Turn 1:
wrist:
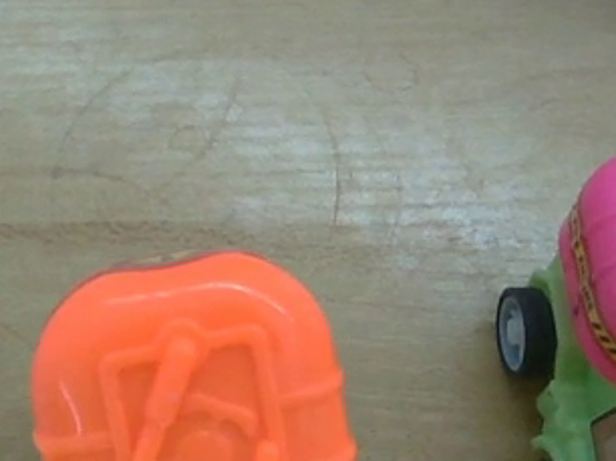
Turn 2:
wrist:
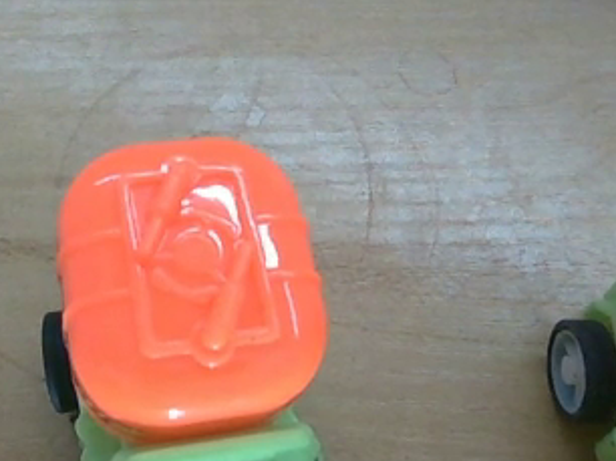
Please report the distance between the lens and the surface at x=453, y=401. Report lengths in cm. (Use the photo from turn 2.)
10.8 centimetres from the camera.
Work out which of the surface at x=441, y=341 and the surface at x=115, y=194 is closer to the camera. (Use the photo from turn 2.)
The surface at x=115, y=194 is nearer.
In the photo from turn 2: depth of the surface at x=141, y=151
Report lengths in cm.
It's roughly 8.1 centimetres from the lens.
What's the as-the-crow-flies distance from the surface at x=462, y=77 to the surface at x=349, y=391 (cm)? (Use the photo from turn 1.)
It's about 6.1 centimetres.
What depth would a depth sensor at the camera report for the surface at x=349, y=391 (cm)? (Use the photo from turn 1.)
I'd estimate 11.6 centimetres.
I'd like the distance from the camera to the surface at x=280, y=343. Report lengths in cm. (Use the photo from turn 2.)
The camera is 7.5 centimetres from the surface at x=280, y=343.
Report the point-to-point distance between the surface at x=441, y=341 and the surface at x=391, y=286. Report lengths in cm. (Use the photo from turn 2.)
Roughly 1.0 centimetres in a straight line.
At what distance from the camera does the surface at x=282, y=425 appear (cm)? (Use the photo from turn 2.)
Somewhere near 8.0 centimetres.
